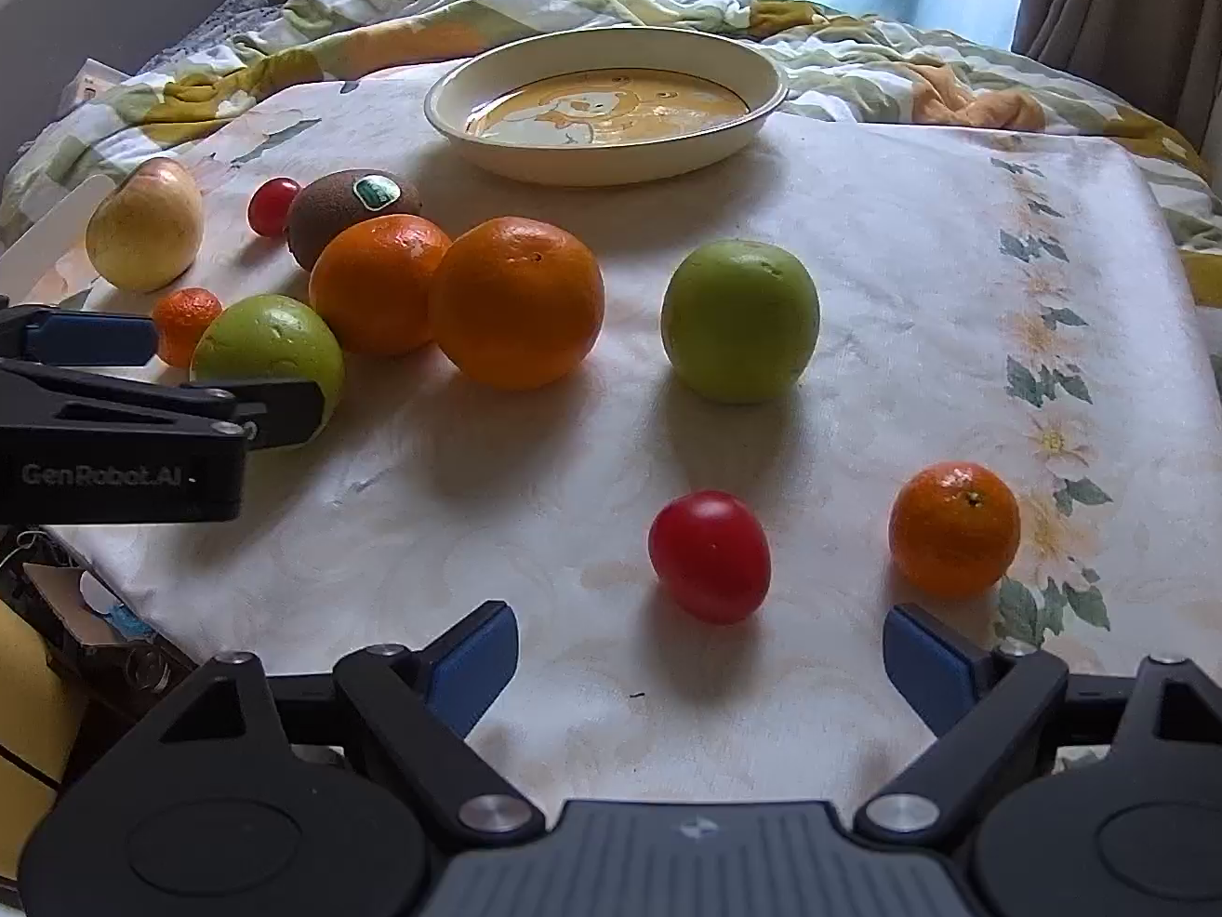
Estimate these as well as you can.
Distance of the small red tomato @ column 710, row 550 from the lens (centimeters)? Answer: Roughly 16.6 centimeters.
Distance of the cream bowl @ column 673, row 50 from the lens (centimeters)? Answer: Roughly 39.0 centimeters.
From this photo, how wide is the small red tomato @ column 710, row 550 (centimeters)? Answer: My estimate is 2.8 centimeters.
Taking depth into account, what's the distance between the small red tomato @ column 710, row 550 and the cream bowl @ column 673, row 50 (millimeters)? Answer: They're about 357 millimeters apart.
